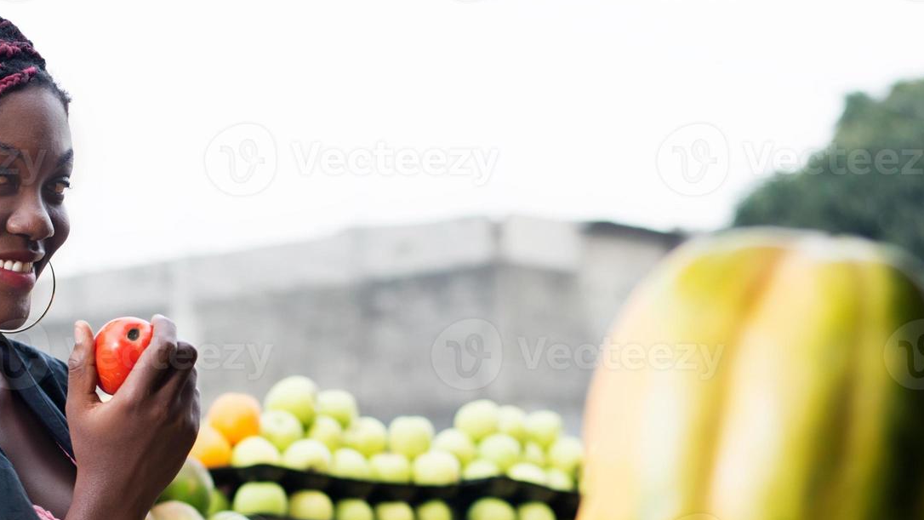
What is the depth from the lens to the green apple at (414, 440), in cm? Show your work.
Opposite edges: (388, 436), (434, 436)
True span parallel to the image plane: about 20.5 cm
Apparent span = 434 - 388 = 46 px
Focal length: about 1110 px
Depth = focal length * true span / apparent span = 1110 * 20.5 / 46 = 494.7 cm
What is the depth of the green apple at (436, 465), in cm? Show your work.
Opposite edges: (411, 467), (461, 467)
True span parallel to the image plane: about 21.3 cm
Apparent span = 461 - 411 = 50 px
Depth = focal length * true span / apparent span = 1110 * 21.3 / 50 = 472.9 cm
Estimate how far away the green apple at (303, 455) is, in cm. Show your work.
Opposite edges: (282, 454), (331, 459)
True span parallel to the image plane: about 19.9 cm
Apparent span = sqrt((331 - 282)^2 + (459 - 454)^2) = 49 px
Depth = focal length * true span / apparent span = 1110 * 19.9 / 49 = 450.8 cm
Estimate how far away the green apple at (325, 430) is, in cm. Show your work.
Opposite edges: (308, 427), (342, 444)
True span parallel to the image plane: about 16.1 cm
Apparent span = sqrt((342 - 308)^2 + (444 - 427)^2) = 38 px
Depth = focal length * true span / apparent span = 1110 * 16.1 / 38 = 470.3 cm
